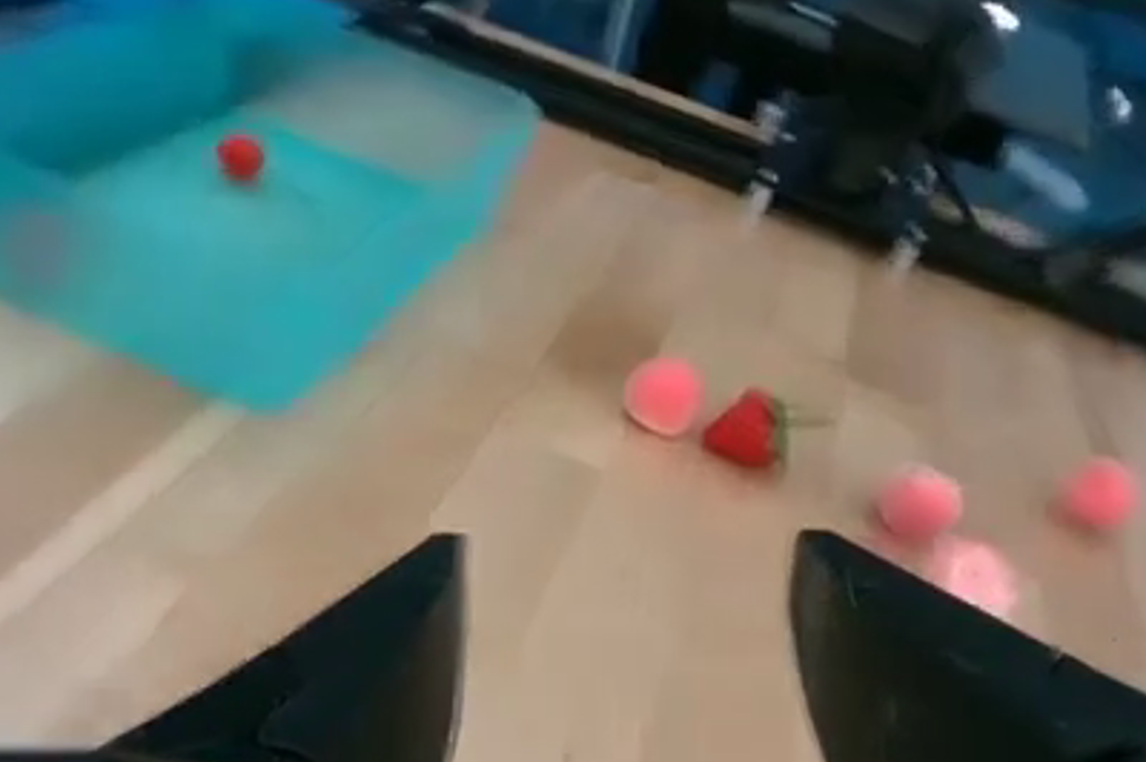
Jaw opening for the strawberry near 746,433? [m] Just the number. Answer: 0.034
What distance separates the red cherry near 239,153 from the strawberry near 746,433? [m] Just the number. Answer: 0.284
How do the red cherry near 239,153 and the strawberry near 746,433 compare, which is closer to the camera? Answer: strawberry
